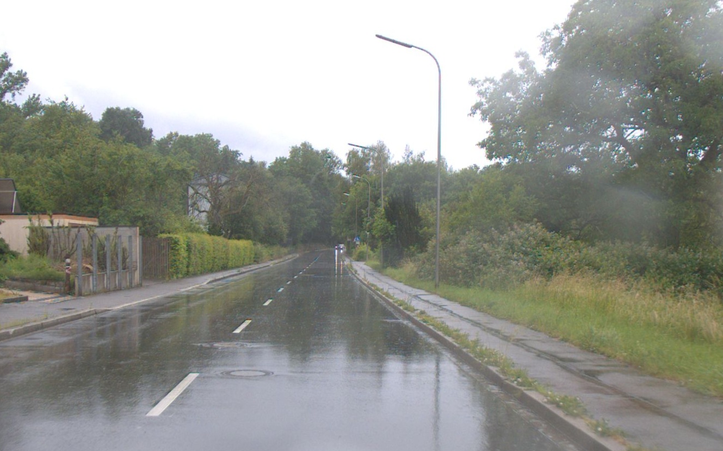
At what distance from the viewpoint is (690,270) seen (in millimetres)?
32333

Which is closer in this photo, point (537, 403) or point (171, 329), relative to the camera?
point (537, 403)

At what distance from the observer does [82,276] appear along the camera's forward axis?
91.0 ft

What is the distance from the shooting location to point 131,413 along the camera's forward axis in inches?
321

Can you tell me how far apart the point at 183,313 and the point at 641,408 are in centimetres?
3803

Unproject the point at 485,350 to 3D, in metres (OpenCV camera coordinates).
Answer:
(1.70, 1.64, 12.09)

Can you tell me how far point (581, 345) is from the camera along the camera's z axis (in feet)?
43.7

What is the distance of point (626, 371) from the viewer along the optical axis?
1075 centimetres

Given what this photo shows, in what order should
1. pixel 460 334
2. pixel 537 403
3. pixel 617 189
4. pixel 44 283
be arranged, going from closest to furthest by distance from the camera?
pixel 537 403 → pixel 460 334 → pixel 44 283 → pixel 617 189

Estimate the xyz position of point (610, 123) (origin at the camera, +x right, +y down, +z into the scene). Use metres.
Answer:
(10.80, -4.23, 38.71)

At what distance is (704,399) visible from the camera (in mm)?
8977

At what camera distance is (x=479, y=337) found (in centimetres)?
1398

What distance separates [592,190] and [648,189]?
12.0 ft

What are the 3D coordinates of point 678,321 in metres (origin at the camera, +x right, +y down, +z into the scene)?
(4.85, 1.41, 13.61)

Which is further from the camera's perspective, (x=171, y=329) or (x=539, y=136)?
(x=171, y=329)

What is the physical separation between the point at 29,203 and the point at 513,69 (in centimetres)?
2516

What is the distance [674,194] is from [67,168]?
29480 mm

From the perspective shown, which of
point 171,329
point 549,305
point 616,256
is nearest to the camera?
point 549,305

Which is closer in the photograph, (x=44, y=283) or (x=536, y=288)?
(x=536, y=288)

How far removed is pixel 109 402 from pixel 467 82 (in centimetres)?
3369

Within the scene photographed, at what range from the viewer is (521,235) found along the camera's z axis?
31.4m

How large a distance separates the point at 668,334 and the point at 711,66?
21.4 metres

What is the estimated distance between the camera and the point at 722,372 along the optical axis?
9222mm
